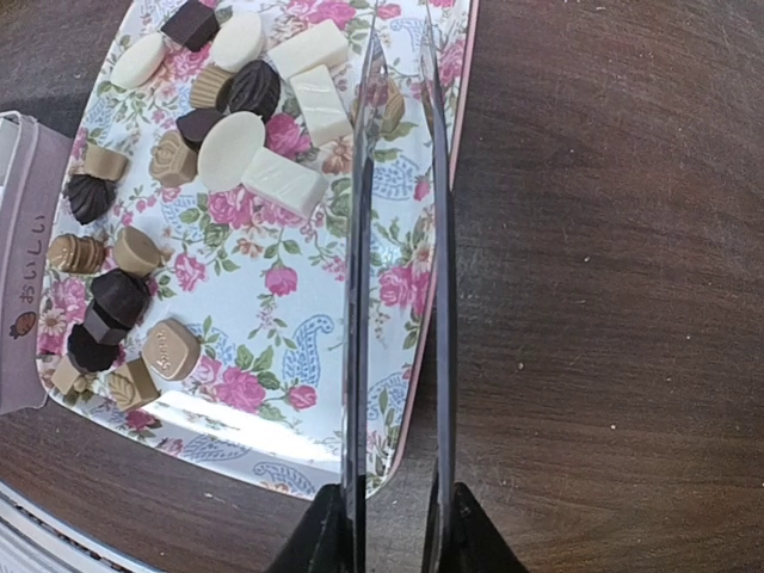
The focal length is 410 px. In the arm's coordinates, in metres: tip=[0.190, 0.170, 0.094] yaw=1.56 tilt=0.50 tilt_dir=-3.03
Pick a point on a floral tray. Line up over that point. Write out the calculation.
Floral tray: at (251, 277)
Where the gripper would land: (405, 425)
Gap right in the image ≈ -0.070 m
Gap up in the image ≈ 0.065 m
Image right, in the arm's axes = (cos(yaw), sin(yaw)) = (cos(1.56), sin(1.56)) = (0.011, 1.000)
Image up, in the arm's axes = (-sin(yaw), cos(yaw)) = (-1.000, 0.011)
Move = gap right × image right + gap up × image up = -0.070 × (0.011, 1.000) + 0.065 × (-1.000, 0.011) = (-0.066, -0.069) m
Target = tip + move = (0.190, 0.170) + (-0.066, -0.069) = (0.124, 0.101) m
Length of the move = √((-0.066)² + (-0.069)²) = 0.095 m
Lined up before moving (within 0.02 m)? 0.095 ≥ 0.02, so no
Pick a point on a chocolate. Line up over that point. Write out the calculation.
Chocolate: at (256, 88)
Where the gripper would land: (405, 425)
Gap right in the image ≈ -0.066 m
Gap up in the image ≈ 0.153 m
Image right, in the arm's axes = (cos(yaw), sin(yaw)) = (cos(1.56), sin(1.56)) = (0.011, 1.000)
Image up, in the arm's axes = (-sin(yaw), cos(yaw)) = (-1.000, 0.011)
Move = gap right × image right + gap up × image up = -0.066 × (0.011, 1.000) + 0.153 × (-1.000, 0.011) = (-0.154, -0.064) m
Target = tip + move = (0.190, 0.170) + (-0.154, -0.064) = (0.036, 0.106) m
Length of the move = √((-0.154)² + (-0.064)²) = 0.167 m
Lined up before moving (within 0.02 m)? 0.167 ≥ 0.02, so no
